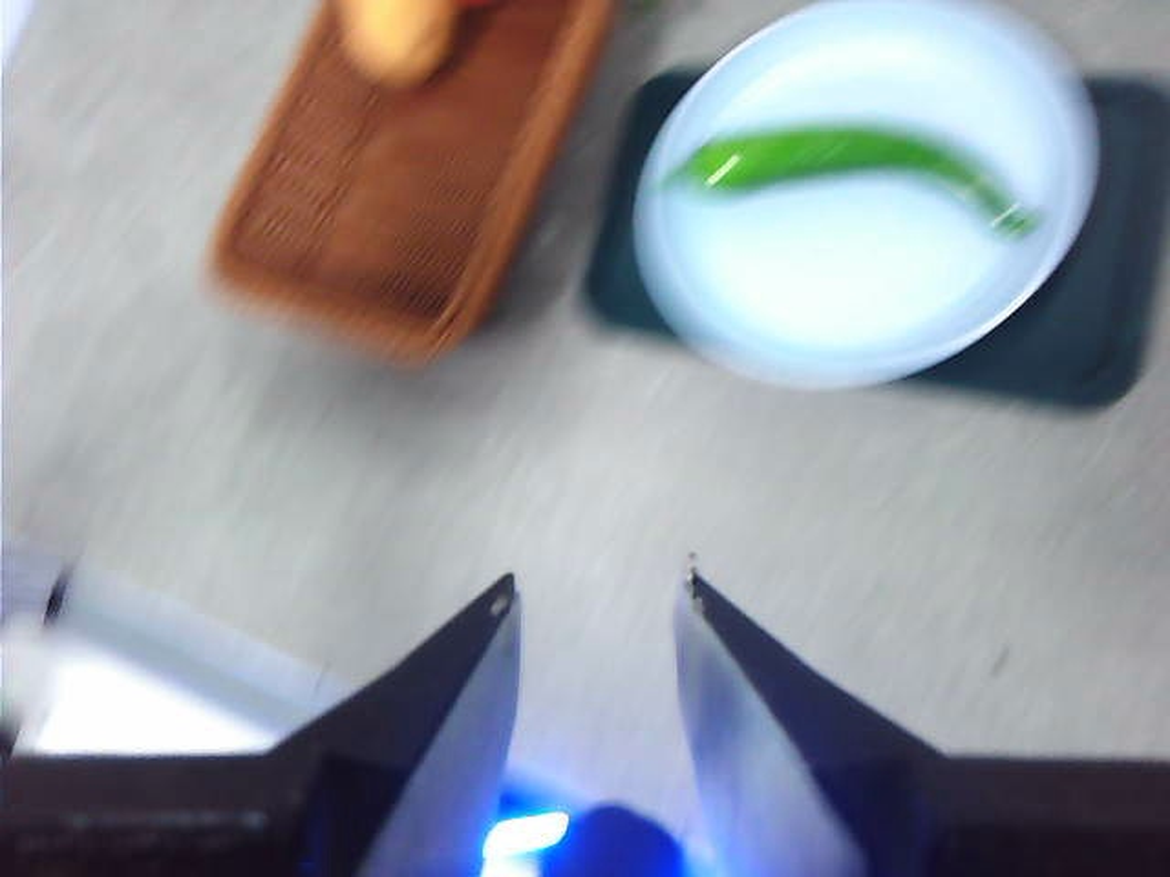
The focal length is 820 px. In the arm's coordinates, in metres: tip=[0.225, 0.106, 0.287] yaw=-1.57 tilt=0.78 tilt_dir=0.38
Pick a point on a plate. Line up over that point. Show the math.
Plate: pixel (858, 291)
Going straight down, the gripper lands at: (811, 700)
Gap right in the picture ≈ 0.039 m
Gap up in the picture ≈ 0.188 m
Picture right, in the arm's axes = (cos(yaw), sin(yaw)) = (cos(-1.57), sin(-1.57)) = (0.001, -1.000)
Picture up, in the arm's axes = (-sin(yaw), cos(yaw)) = (1.000, 0.001)
Move = gap right · picture right + gap up · picture up = 0.039 · (0.001, -1.000) + 0.188 · (1.000, 0.001) = (0.188, -0.039) m
New position = tip + move = (0.225, 0.106) + (0.188, -0.039) = (0.413, 0.067) m
Length of the move = √(0.188² + (-0.039)²) = 0.192 m
Lined up before moving (within 0.02 m)? 0.192 ≥ 0.02, so no
